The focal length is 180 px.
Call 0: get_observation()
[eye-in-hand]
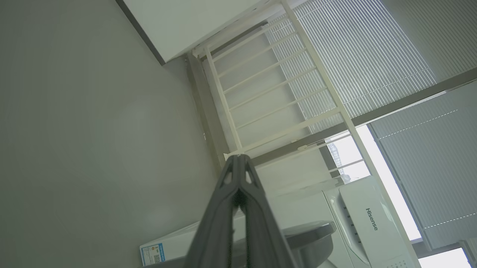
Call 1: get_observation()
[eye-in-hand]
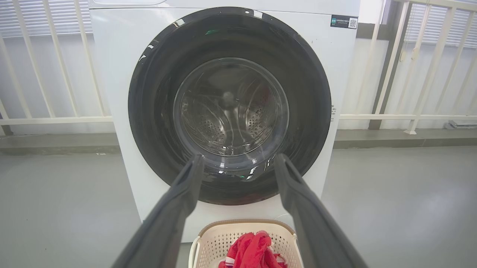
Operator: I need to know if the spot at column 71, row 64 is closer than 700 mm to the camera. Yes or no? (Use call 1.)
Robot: no
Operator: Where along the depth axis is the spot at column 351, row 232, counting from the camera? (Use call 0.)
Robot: 428 mm
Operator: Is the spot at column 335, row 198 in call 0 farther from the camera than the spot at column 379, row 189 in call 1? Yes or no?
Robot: no
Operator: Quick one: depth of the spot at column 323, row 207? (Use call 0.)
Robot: 446 mm
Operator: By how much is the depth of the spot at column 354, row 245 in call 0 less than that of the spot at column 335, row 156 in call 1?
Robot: 808 mm
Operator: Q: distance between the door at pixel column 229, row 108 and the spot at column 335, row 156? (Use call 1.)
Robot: 1034 mm
